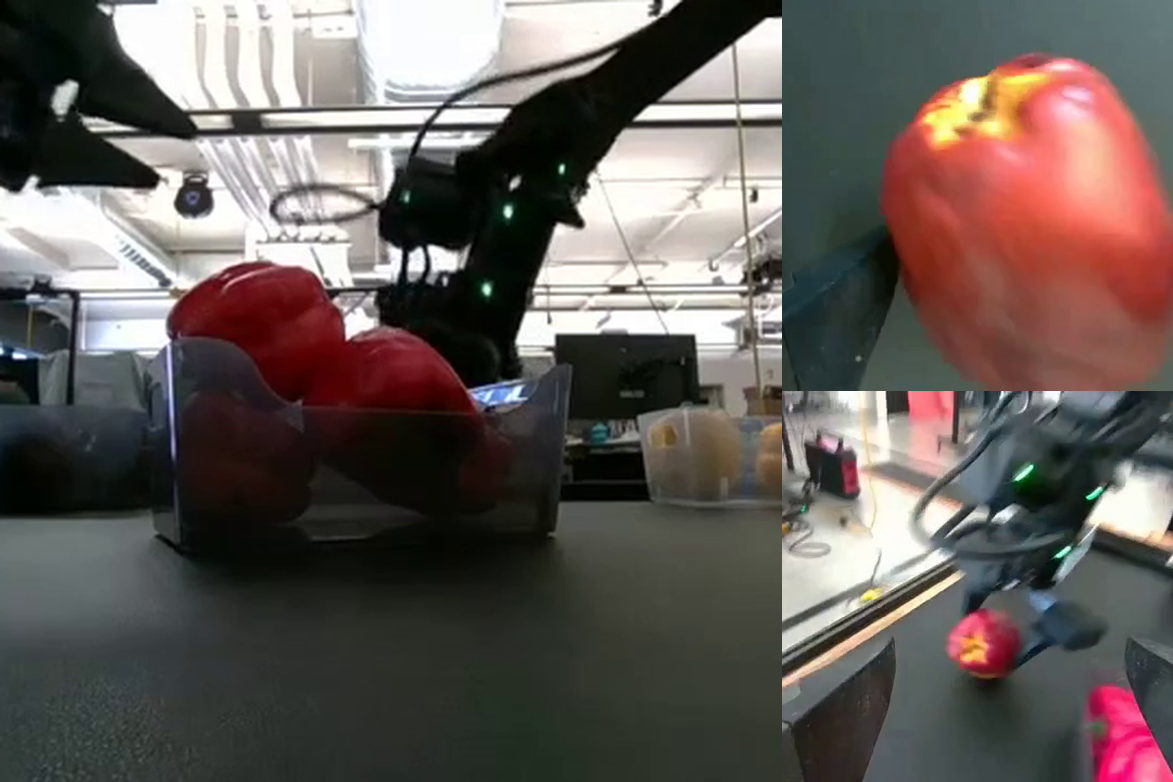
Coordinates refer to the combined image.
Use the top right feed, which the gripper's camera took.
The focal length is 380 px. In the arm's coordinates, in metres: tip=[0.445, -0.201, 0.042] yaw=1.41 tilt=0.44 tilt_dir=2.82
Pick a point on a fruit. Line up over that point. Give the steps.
Fruit: at (1027, 207)
Going straight down, the gripper lands at: (1051, 246)
Error right in the picture ≈ -0.011 m
Error up in the picture ≈ 0.010 m
Picture right, in the arm's axes = (cos(yaw), sin(yaw)) = (cos(1.41), sin(1.41)) = (0.160, 0.987)
Picture up, in the arm's axes = (-sin(yaw), cos(yaw)) = (-0.987, 0.160)
Move = error right × picture right + error up × picture up = -0.011 × (0.160, 0.987) + 0.010 × (-0.987, 0.160) = (-0.012, -0.009) m
Target = tip + move = (0.445, -0.201) + (-0.012, -0.009) = (0.433, -0.210) m
Length of the move = √((-0.012)² + (-0.009)²) = 0.015 m
Lined up to begin with (within 0.02 m)? 0.015 < 0.02, so yes
